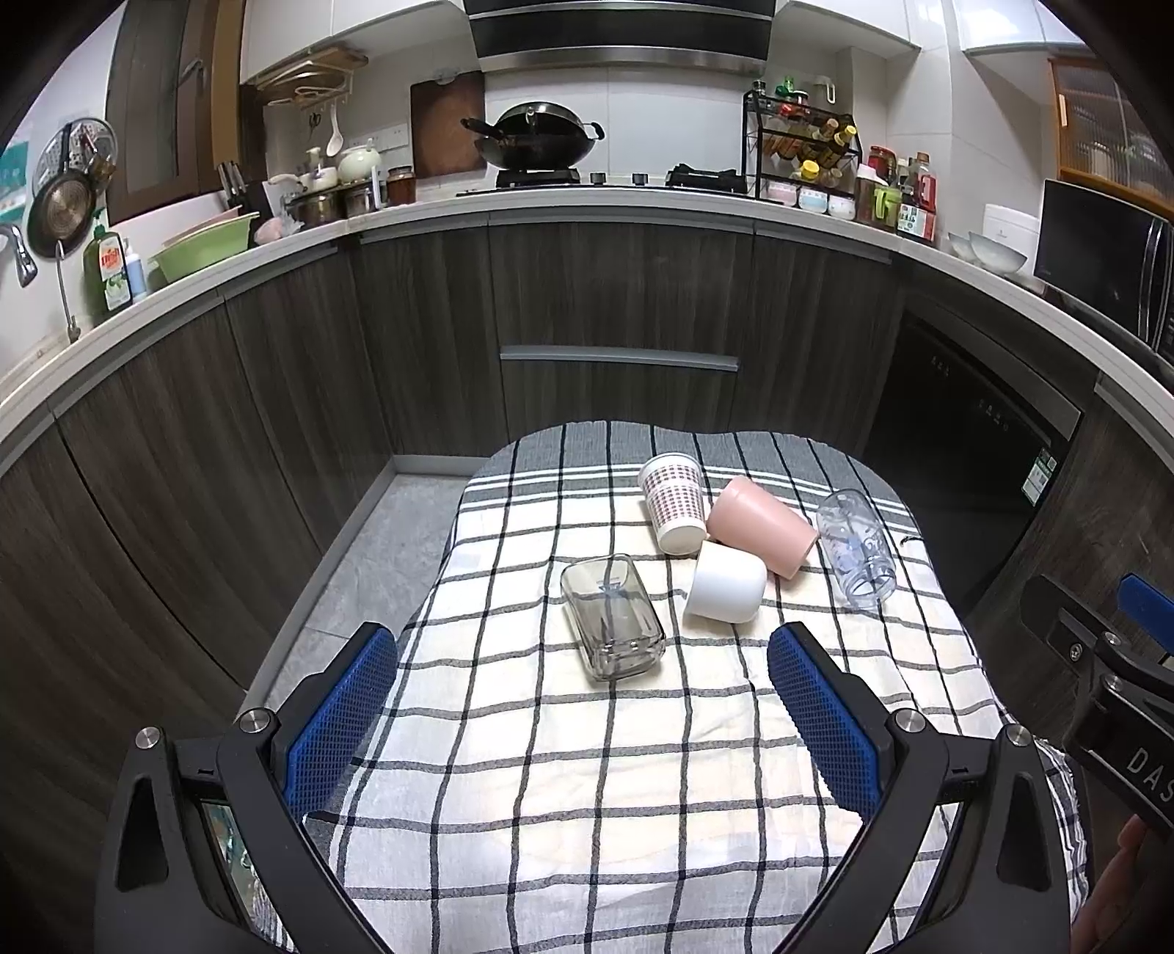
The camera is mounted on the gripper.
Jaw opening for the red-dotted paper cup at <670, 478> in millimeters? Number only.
58
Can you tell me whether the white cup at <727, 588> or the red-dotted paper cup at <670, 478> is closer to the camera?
white cup
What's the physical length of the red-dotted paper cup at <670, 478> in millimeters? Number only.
111
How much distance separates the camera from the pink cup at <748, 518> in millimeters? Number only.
425
